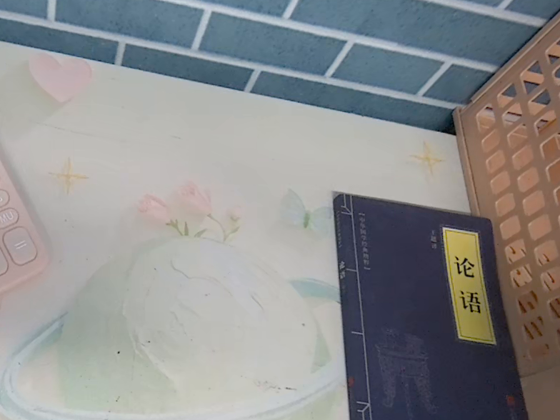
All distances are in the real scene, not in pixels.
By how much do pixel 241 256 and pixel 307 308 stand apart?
6.0 centimetres

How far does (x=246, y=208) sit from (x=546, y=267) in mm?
213

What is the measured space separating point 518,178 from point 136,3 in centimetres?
32.7

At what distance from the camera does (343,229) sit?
1.405ft

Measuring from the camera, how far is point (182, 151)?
1.320 ft

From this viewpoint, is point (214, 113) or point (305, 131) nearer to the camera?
point (214, 113)

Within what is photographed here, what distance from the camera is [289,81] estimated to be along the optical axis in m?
0.494

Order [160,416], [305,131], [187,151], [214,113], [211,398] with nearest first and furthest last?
[160,416], [211,398], [187,151], [214,113], [305,131]

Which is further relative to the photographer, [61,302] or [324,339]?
[324,339]

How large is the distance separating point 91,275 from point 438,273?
277mm

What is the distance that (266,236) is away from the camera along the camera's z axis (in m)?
0.399

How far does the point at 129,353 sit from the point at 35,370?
0.063m

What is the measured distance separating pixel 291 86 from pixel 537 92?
18.0 centimetres

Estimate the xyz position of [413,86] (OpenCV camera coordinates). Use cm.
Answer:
(10.7, -9.6, 53.3)

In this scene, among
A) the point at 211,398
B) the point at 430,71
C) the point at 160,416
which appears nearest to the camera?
the point at 160,416

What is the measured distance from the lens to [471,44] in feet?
1.664

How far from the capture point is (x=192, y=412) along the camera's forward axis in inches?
11.72

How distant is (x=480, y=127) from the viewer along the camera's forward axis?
0.529 metres

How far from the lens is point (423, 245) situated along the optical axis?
0.454 m

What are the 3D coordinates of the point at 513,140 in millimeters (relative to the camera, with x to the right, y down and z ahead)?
(172, -43, 493)

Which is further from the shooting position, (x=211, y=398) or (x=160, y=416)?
(x=211, y=398)

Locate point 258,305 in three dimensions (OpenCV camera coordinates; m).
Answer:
(-0.015, 0.065, 0.363)

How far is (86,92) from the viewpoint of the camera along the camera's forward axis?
391 mm
